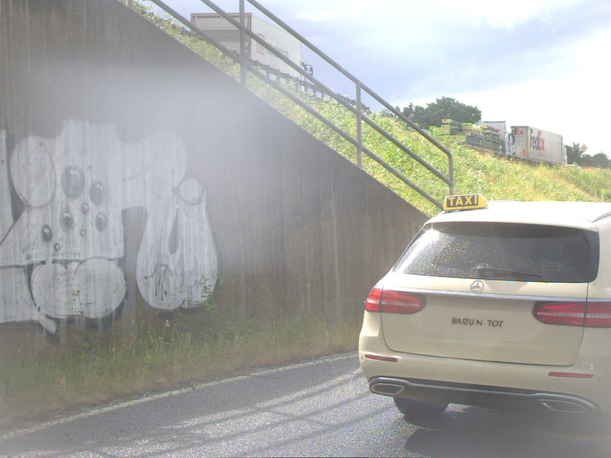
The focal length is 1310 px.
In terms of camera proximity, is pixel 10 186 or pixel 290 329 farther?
pixel 290 329

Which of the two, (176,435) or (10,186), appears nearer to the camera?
(176,435)

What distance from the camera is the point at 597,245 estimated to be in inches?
295

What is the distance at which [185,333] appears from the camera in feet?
41.3

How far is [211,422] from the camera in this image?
8.74 metres

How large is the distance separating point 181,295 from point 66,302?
5.38 feet

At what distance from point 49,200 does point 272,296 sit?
11.5 ft

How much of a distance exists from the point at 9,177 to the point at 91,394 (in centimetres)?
293

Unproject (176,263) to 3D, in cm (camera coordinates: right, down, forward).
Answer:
(-135, 36, 1373)

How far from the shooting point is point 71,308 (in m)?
12.4

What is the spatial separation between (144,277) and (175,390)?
133 inches

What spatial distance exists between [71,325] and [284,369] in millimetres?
2261

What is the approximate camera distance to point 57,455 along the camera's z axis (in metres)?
7.59

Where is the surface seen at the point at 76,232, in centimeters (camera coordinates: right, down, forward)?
(-218, 3, 1250)

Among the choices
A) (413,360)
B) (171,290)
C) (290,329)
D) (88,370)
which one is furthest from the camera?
(290,329)

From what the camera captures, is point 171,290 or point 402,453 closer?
point 402,453

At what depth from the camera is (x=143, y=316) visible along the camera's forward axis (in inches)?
521

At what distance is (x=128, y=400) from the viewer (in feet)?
31.1

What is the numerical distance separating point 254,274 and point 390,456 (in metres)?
7.16

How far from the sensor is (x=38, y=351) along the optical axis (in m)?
12.0

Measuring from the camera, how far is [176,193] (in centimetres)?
1371

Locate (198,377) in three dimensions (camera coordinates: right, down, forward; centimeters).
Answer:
(-87, 119, 1057)

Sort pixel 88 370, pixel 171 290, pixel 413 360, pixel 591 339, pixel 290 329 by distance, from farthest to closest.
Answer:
pixel 290 329 > pixel 171 290 > pixel 88 370 > pixel 413 360 > pixel 591 339
